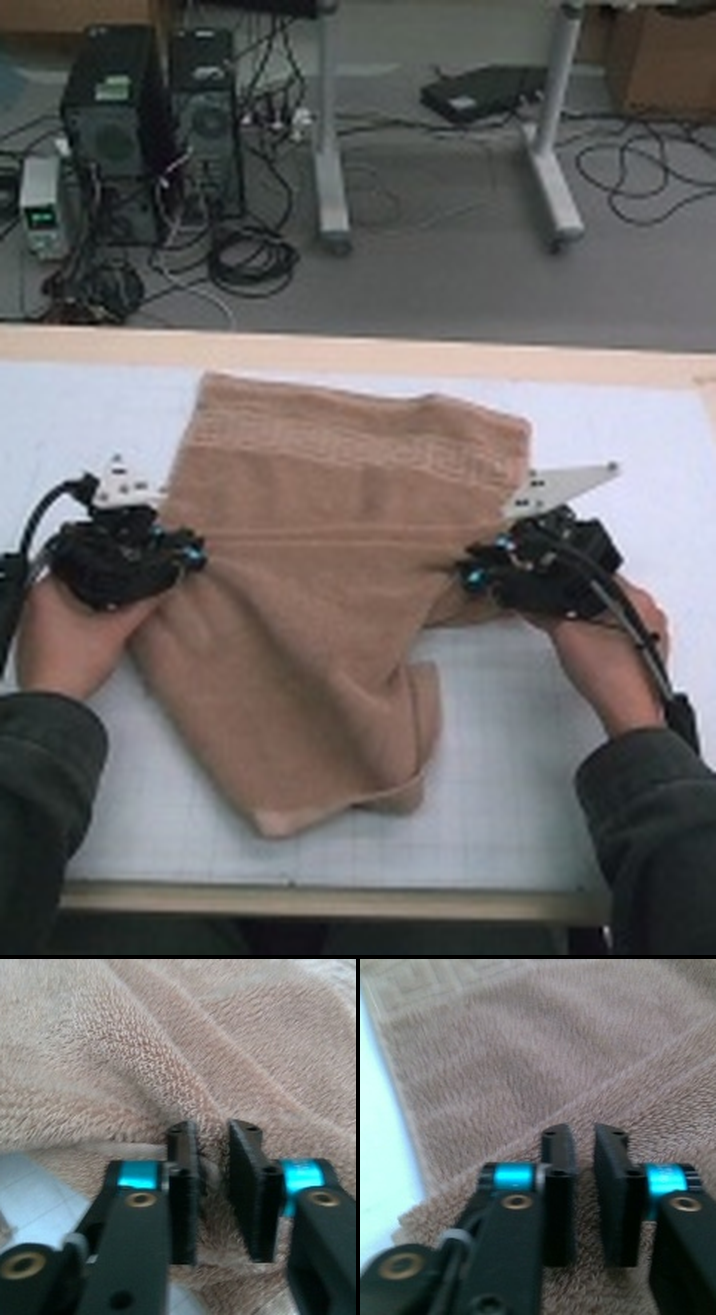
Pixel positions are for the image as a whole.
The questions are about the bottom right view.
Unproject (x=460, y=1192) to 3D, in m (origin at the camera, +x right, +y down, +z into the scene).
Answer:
(-0.024, 0.018, 0.103)

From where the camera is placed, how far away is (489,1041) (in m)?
0.179

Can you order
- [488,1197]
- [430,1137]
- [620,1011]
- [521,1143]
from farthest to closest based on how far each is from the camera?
[620,1011] → [430,1137] → [521,1143] → [488,1197]

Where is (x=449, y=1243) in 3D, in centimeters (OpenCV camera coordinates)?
(-1.7, 2.1, 6.4)

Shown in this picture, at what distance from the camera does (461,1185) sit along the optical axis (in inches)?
4.11

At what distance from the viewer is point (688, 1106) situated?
0.418 feet

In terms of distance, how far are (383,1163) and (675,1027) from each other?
168mm

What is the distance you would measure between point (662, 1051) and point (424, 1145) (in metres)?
0.117

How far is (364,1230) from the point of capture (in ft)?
0.413

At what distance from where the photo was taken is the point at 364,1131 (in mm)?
149

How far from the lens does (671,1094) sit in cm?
13.1

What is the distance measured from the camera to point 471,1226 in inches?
2.73

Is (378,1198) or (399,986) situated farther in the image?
(399,986)

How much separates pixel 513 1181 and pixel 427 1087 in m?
0.101

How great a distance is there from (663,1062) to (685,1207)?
0.304 ft

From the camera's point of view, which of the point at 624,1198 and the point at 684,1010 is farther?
the point at 684,1010

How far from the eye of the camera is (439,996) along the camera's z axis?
0.653 feet

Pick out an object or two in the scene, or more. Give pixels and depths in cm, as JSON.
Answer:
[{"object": "towel", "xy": [681, 1092], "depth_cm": 13.1}]
